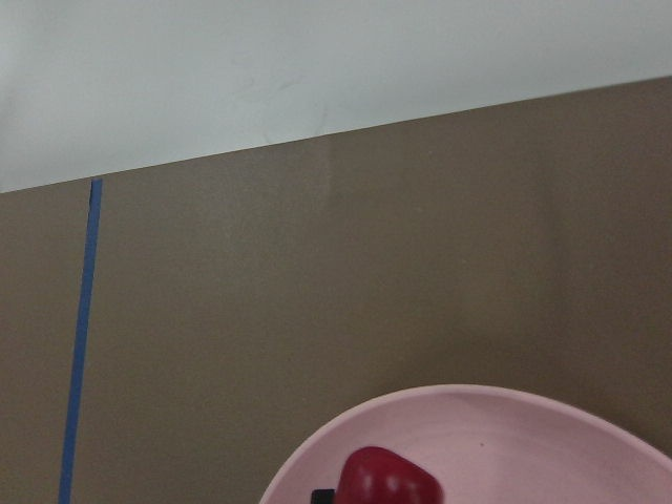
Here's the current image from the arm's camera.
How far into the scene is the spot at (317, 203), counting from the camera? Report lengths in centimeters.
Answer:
approx. 26 cm
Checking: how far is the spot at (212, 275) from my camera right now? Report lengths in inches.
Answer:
approx. 11 in
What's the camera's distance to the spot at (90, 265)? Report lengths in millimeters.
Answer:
approx. 320 mm
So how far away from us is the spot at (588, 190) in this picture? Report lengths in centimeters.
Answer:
approx. 20 cm
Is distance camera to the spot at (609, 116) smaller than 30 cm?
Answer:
yes
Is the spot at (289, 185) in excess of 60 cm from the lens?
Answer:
no
